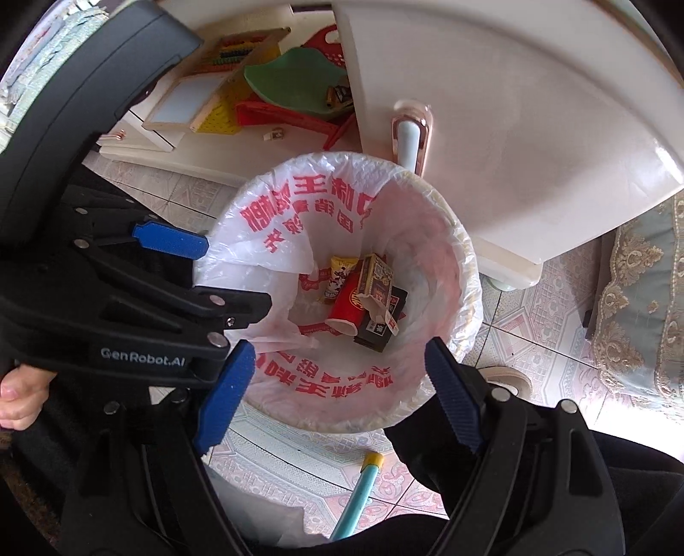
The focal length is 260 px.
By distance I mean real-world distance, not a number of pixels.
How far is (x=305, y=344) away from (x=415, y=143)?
0.26 meters

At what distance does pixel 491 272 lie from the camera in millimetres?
334

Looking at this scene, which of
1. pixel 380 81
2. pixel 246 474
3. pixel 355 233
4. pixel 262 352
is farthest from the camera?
pixel 246 474

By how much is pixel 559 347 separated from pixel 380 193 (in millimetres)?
451

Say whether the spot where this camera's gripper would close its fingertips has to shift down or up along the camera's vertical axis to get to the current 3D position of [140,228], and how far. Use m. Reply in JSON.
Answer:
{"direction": "up", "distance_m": 0.063}

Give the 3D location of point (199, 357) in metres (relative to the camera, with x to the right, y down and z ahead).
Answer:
(-0.044, 0.025, 0.068)

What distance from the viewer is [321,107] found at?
0.39m

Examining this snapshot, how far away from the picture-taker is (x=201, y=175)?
1.507 feet

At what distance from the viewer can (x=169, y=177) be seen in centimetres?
57.5

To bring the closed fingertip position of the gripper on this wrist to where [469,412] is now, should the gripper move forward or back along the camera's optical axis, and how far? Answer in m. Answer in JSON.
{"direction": "back", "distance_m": 0.064}

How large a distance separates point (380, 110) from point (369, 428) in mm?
247

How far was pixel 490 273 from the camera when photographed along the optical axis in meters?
0.34

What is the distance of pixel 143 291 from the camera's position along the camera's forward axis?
0.07m

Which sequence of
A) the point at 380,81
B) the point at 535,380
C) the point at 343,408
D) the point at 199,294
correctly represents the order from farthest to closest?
1. the point at 535,380
2. the point at 343,408
3. the point at 380,81
4. the point at 199,294

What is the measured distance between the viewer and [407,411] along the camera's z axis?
6.92 inches

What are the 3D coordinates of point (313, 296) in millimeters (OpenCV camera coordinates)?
(-43, 32, 387)

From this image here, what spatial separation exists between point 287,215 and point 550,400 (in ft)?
1.82

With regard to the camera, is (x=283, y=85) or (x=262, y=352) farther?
(x=283, y=85)

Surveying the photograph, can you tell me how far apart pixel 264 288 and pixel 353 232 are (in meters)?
0.12

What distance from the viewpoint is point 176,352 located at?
6.2 cm

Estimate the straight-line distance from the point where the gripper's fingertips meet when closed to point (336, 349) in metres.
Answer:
0.25

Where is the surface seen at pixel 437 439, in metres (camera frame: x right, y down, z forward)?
(0.093, 0.163, 0.210)

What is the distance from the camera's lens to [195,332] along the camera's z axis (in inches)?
2.77

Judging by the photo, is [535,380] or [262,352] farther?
[535,380]

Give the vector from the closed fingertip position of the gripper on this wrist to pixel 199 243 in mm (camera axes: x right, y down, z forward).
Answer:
(-101, -58, 34)

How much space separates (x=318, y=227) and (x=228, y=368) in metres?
0.25
